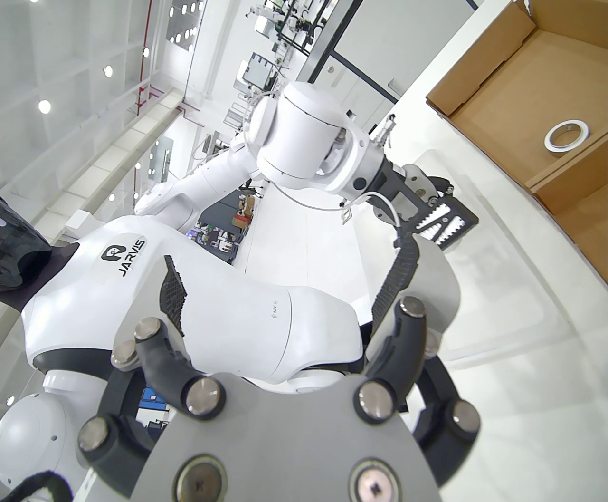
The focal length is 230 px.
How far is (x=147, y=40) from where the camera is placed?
4518 millimetres

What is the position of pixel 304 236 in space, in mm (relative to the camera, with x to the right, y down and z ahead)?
(120, -66, 2815)

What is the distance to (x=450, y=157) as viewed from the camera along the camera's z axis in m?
0.434

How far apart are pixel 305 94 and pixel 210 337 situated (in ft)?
1.290

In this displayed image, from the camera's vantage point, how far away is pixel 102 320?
30.9cm

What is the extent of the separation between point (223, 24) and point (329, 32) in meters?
5.341

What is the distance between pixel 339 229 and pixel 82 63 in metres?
5.114

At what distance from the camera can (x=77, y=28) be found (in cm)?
313.7

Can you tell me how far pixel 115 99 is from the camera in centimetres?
458.0

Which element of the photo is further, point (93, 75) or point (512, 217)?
point (93, 75)

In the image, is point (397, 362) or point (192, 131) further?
point (192, 131)

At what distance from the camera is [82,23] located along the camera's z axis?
124.69 inches

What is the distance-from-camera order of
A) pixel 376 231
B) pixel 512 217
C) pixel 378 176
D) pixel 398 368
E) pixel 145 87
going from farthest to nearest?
pixel 145 87 > pixel 376 231 > pixel 512 217 > pixel 378 176 > pixel 398 368

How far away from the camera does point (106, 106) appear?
446.5 cm

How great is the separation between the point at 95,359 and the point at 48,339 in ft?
0.228

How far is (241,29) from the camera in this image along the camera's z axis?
427.1 centimetres

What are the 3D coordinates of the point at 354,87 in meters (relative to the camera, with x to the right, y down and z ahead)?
(0.224, -0.567, 0.815)

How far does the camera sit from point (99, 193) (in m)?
4.283

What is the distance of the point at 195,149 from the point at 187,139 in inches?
28.77

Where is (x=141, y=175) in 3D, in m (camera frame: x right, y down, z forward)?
(-3.802, -1.660, 5.666)

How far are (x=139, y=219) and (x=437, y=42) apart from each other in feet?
3.454

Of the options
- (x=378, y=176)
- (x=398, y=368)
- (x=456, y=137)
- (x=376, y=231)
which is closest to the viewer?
(x=398, y=368)

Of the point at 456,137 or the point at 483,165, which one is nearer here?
the point at 483,165
